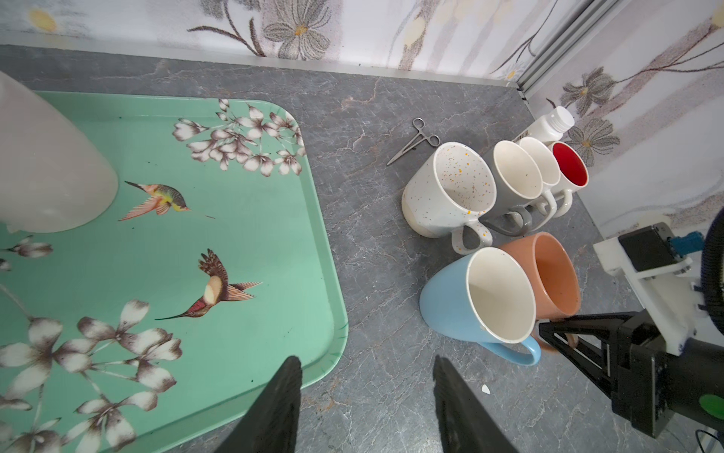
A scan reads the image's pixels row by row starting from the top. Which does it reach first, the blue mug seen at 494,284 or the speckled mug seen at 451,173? the speckled mug
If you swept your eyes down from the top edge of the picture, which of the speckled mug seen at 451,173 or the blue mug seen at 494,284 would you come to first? the speckled mug
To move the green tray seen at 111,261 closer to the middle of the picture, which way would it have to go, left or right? right
